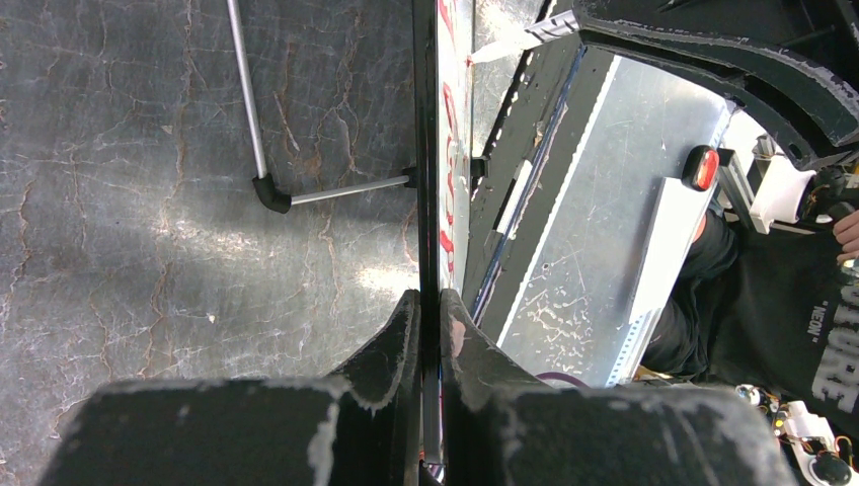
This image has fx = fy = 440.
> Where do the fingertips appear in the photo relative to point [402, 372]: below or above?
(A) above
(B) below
A
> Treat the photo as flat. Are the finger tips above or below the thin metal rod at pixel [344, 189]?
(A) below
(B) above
A
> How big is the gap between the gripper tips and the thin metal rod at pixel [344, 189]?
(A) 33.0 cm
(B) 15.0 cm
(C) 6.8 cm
B
